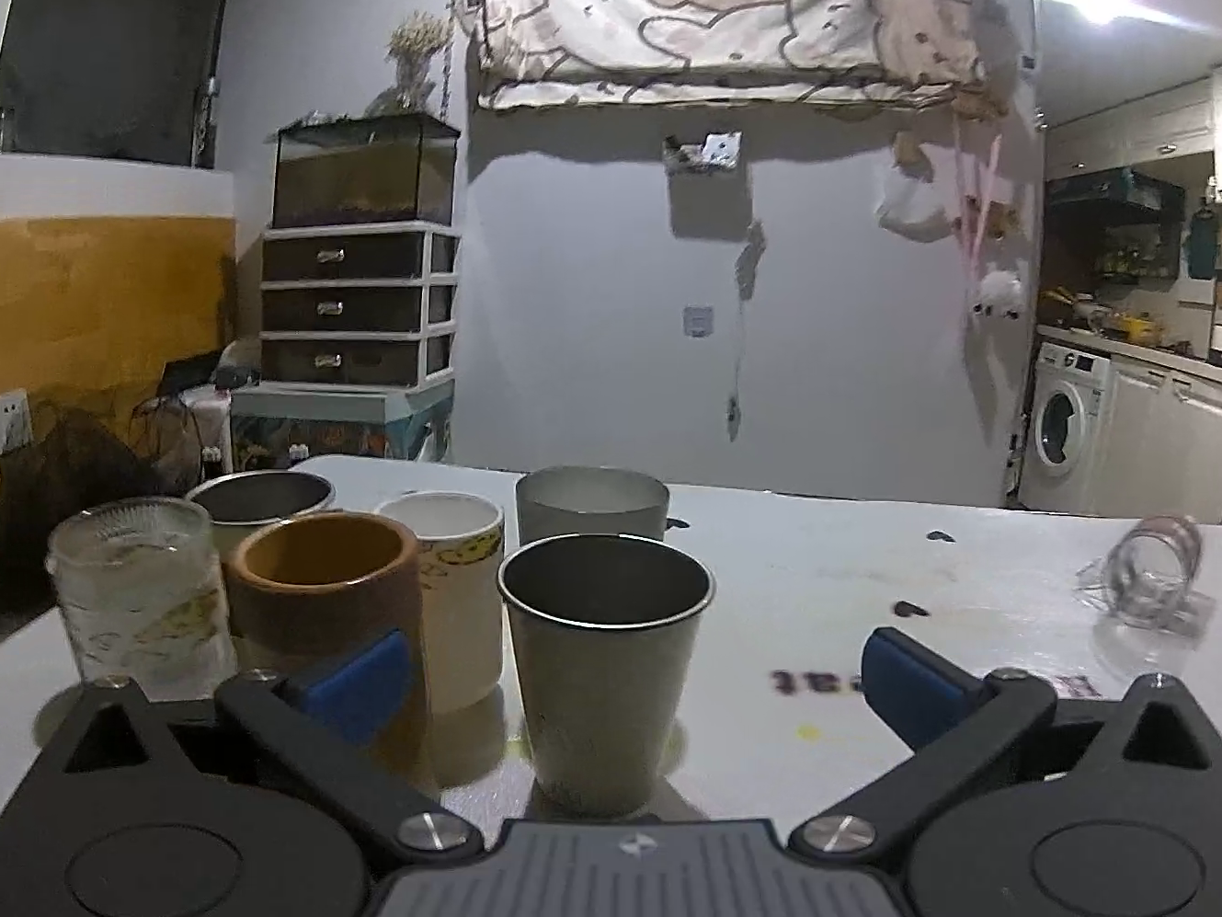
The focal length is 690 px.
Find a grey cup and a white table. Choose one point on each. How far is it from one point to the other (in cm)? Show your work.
Grey cup: at (592, 506), depth ≈ 32.3 cm
White table: at (822, 612), depth ≈ 44.5 cm
Gap across the image ≈ 16.5 cm
Depth gap = 44.5 − 32.3 = 12.2 cm
Distance = √(gap across the image² + depth gap²) = √(16.5² + 12.2²) = 20.5 cm
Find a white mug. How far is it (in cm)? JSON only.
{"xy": [454, 584], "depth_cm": 29.2}
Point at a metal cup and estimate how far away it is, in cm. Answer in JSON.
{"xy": [606, 676], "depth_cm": 23.0}
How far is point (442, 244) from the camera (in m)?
1.120
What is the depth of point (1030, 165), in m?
1.048
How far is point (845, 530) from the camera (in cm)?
59.0
